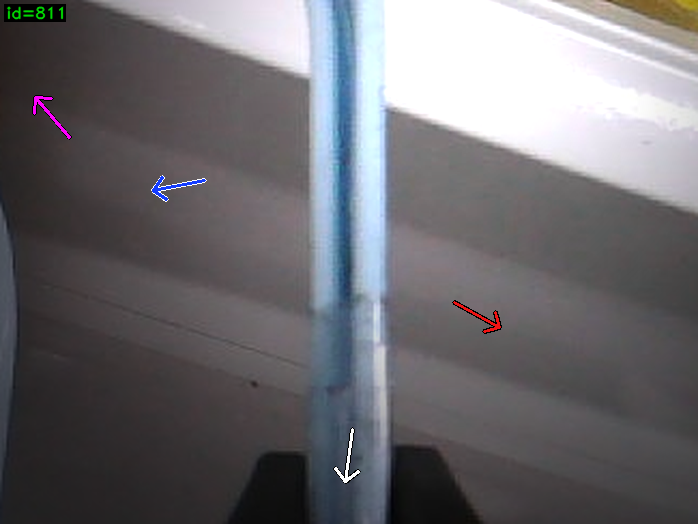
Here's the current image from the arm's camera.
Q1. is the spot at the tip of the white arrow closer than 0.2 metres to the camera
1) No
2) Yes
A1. 2) Yes

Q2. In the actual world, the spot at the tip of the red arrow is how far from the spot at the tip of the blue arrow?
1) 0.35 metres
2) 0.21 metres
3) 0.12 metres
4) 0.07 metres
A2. 2) 0.21 metres

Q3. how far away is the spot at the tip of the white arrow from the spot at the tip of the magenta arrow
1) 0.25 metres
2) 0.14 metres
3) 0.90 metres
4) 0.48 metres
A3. 4) 0.48 metres

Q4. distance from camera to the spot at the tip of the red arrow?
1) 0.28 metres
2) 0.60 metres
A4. 2) 0.60 metres

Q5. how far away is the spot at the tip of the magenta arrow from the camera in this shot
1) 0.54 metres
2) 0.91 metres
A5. 1) 0.54 metres

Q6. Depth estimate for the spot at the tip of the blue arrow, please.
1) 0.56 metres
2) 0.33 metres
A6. 1) 0.56 metres

